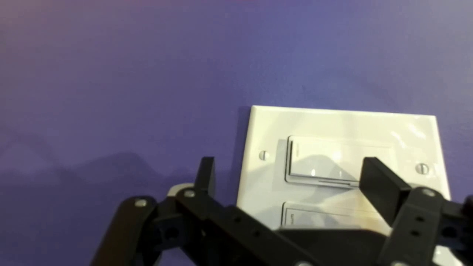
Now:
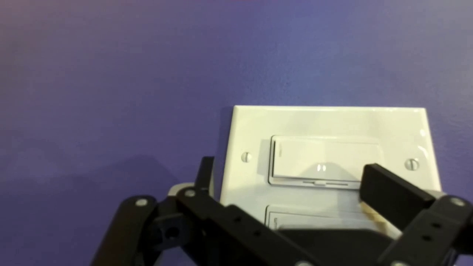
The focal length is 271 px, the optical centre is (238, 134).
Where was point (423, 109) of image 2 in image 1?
[433, 117]
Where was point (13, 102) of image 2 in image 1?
[32, 92]
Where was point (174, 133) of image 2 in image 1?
[193, 129]
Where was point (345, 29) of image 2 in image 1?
[359, 37]
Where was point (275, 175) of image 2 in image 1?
[291, 173]
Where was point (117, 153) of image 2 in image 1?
[137, 147]
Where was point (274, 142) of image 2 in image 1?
[291, 142]
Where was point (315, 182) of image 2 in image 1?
[329, 181]
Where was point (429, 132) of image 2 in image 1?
[439, 139]
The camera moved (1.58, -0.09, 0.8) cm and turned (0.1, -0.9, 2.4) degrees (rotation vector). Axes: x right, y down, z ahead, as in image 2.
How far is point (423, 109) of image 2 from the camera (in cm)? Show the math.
In image 1: (433, 117)
Lens distortion: small
With the camera's turn undone = (433, 117) rotated by (-0.1, 0.9, -2.4) degrees = (439, 109)
Shift in x = 439 − 423 = 16 px
Pixels from centre = 439 − 238 = 201 px
Depth = (focal length × move right − pixels from centre × move ahead) ÷ shift = (271 × 1.58 − 201 × 0.8) ÷ 16 = (428.18 − 160.8) ÷ 16 = 267.38 ÷ 16 = 16.7 cm
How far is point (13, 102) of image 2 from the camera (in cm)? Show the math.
In image 1: (32, 92)
Lens distortion: small
With the camera's turn undone = (32, 92) rotated by (-0.1, 0.9, -2.4) degrees = (37, 101)
Shift in x = 37 − 13 = 24 px
Pixels from centre = 37 − 238 = -201 px
Depth = (focal length × move right − pixels from centre × move ahead) ÷ shift = (271 × 1.58 − (-201) × 0.8) ÷ 24 = (428.18 − (-160.8)) ÷ 24 = 588.98 ÷ 24 = 24.5 cm
